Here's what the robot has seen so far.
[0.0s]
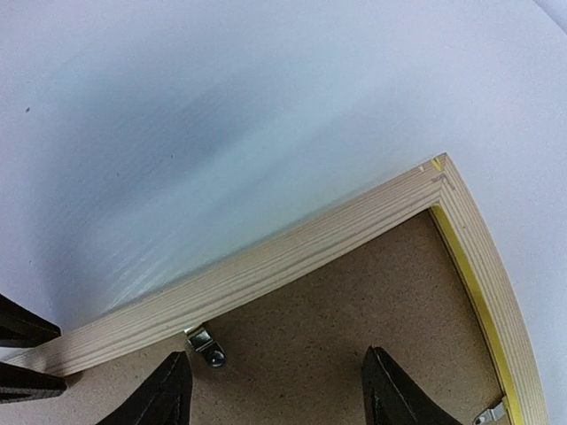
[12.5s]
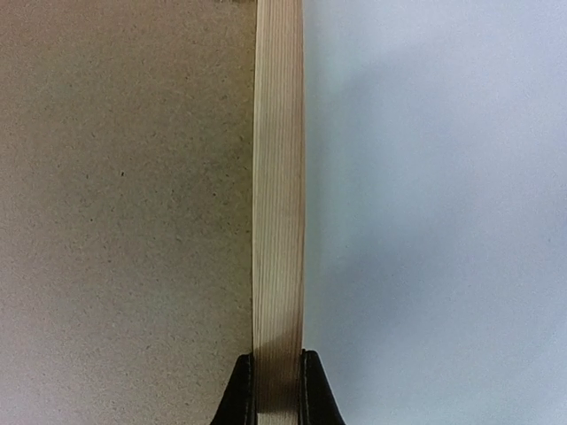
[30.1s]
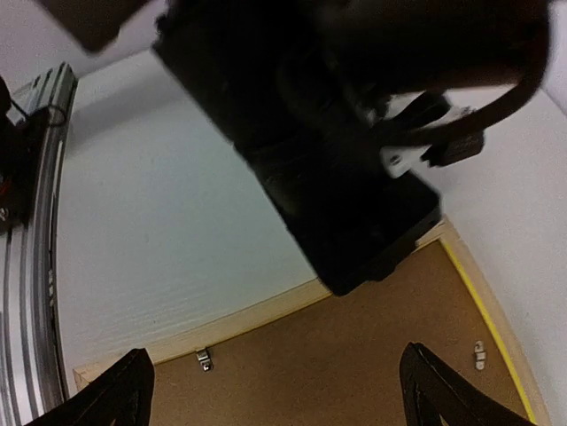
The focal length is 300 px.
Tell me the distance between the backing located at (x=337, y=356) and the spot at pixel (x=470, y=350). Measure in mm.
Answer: 105 mm.
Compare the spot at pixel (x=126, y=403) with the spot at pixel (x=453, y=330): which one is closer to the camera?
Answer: The spot at pixel (x=126, y=403).
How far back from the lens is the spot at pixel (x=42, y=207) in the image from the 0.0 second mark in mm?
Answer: 125 mm.
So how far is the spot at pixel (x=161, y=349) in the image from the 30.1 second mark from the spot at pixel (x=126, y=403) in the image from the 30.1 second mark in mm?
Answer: 132 mm.
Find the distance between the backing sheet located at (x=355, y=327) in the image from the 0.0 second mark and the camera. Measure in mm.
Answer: 106 mm.
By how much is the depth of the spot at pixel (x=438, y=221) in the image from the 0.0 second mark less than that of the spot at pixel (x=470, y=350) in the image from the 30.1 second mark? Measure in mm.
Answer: 70 mm.
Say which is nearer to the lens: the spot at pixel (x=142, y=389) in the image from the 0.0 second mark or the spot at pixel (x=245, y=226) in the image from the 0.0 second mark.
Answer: The spot at pixel (x=142, y=389) in the image from the 0.0 second mark.
